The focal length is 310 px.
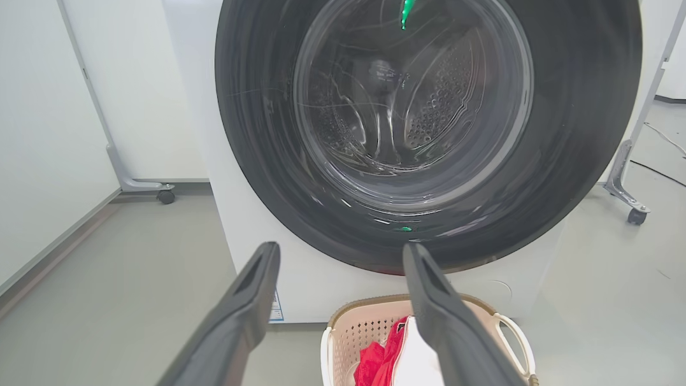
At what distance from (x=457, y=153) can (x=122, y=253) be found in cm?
90.8

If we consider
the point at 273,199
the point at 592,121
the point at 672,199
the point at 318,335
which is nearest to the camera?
the point at 592,121

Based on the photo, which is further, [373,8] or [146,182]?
[146,182]

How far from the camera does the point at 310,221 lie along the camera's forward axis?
0.463 meters

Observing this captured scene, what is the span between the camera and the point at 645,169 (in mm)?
1310

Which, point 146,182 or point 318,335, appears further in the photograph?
point 146,182

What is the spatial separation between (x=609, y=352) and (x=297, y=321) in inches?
23.73

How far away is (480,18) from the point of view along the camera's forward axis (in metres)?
0.376

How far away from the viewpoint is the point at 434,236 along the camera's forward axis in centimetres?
45.1

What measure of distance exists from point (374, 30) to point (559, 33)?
21.0cm

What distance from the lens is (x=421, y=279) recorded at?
0.265 feet

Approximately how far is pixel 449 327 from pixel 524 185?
1.276 ft

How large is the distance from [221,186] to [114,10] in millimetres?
747

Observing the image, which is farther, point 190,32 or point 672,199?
point 672,199

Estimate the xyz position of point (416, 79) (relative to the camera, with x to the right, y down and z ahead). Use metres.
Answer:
(0.100, -0.154, 0.430)

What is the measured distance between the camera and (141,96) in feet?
3.137

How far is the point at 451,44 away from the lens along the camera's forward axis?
40.0cm

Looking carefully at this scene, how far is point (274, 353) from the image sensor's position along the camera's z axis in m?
0.587

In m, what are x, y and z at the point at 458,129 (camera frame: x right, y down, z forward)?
(0.169, -0.091, 0.456)

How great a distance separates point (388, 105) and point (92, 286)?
0.822m

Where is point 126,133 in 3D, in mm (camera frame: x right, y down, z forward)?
(-708, -193, 1020)

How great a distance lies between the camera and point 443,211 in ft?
1.487

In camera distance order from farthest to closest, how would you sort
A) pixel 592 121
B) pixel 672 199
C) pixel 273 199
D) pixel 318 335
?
pixel 672 199 → pixel 318 335 → pixel 273 199 → pixel 592 121
